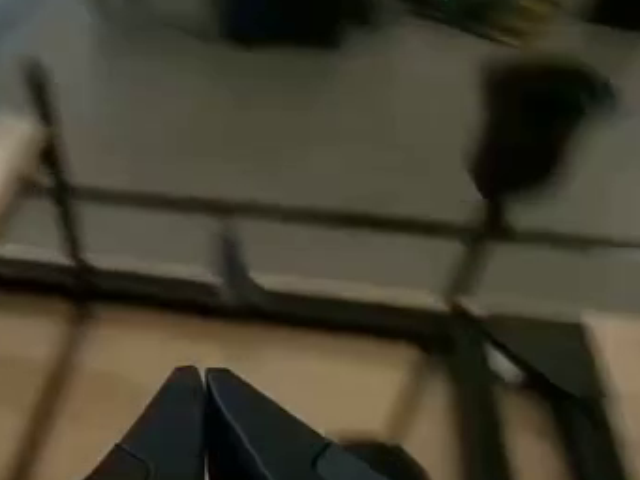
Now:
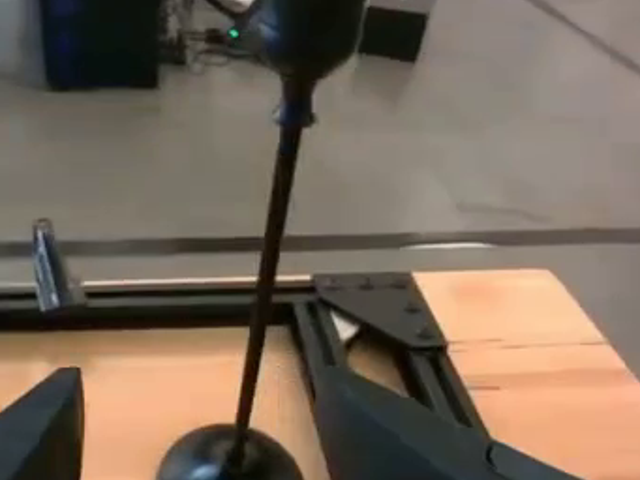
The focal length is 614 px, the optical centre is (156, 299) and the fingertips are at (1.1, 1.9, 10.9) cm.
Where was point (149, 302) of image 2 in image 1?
[320, 311]
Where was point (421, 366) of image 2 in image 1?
[577, 416]
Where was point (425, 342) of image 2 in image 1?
[586, 392]
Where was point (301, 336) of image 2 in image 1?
[459, 366]
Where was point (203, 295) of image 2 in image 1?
[372, 311]
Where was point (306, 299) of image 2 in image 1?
[472, 330]
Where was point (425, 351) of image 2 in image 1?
[584, 402]
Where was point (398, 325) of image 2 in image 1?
[560, 371]
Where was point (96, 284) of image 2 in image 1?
[272, 285]
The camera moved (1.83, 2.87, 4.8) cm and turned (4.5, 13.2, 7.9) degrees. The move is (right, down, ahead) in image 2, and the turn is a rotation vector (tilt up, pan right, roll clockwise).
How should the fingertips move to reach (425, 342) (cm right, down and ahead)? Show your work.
In image 1: (586, 392)
Lens distortion: small
Corrected for the turn = (586, 392) rotated by (-4.5, -13.2, -7.9) degrees = (416, 383)
Shift in y = 383 − 342 = 41 px
Pixels from centre = 383 − 299 = 84 px
Depth = (focal length × move down − pixels from centre × move ahead) ÷ shift = (614 × 2.87 − 84 × 4.8) ÷ 41 = (1762.18 − 403.2) ÷ 41 = 1358.98 ÷ 41 = 33.1 cm
Right of the camera = (x − centre x) × depth ÷ focal length = (425 − 156) × 33.1 ÷ 614 = 14.5 cm
Down from the camera = (y − centre y) × depth ÷ focal length = (342 − 299) × 33.1 ÷ 614 = 2.3 cm
Offset = (right, down, depth) − fingertips = (14.5, 2.3, 33.1) − (1.1, 1.9, 10.9) = (13.4, 0.4, 22.2) cm
Between the fingers? no
